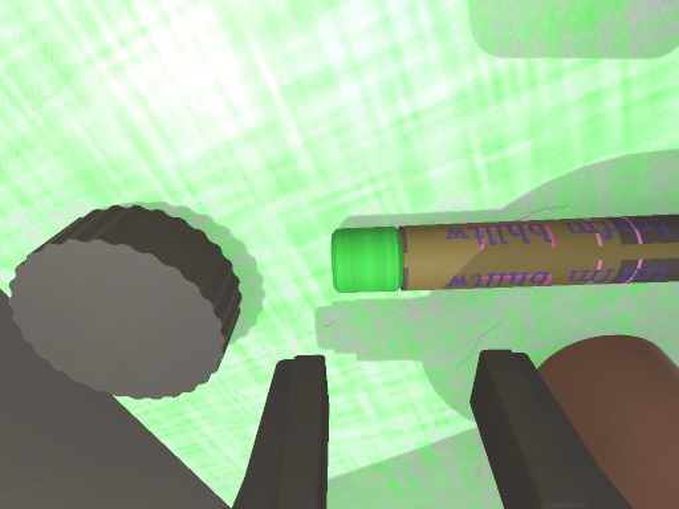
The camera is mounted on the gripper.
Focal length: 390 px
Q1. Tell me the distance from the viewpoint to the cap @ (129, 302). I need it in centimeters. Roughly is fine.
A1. 8 cm

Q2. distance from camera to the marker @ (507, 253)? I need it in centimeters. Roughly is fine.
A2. 7 cm

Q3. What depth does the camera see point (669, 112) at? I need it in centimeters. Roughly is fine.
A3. 7 cm

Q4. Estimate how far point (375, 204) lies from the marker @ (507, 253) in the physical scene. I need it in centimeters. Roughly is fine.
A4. 3 cm

